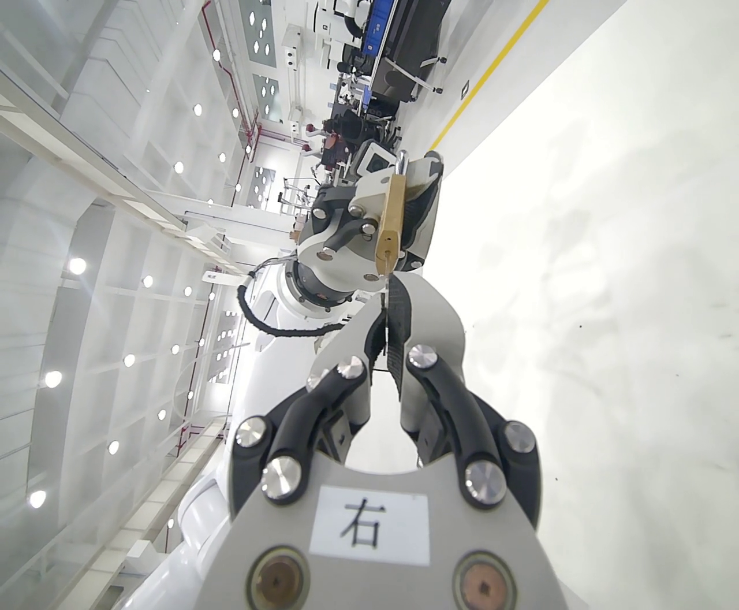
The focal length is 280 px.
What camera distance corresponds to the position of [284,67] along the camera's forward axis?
5.243 m

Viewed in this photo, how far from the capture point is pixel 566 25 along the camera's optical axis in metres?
1.285

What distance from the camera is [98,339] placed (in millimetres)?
3098

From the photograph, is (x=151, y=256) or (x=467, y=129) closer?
(x=467, y=129)

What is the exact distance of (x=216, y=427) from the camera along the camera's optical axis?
18.891 ft

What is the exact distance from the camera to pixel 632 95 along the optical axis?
24.2cm

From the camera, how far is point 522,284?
357 millimetres

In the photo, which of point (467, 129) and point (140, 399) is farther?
point (140, 399)

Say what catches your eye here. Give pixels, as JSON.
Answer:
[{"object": "key", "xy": [387, 302]}, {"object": "lock", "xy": [390, 220]}]

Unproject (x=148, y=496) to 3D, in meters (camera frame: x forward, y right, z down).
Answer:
(4.156, -3.865, 3.505)

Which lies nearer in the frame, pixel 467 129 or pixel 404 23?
pixel 467 129

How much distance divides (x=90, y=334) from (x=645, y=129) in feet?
15.141

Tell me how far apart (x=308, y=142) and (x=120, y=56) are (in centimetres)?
386.2

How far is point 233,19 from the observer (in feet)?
14.556

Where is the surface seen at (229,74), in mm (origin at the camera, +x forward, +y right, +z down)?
(4927, -2804, -4084)

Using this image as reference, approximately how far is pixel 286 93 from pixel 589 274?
714.1cm

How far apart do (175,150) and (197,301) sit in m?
2.861

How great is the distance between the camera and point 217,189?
5.315 m
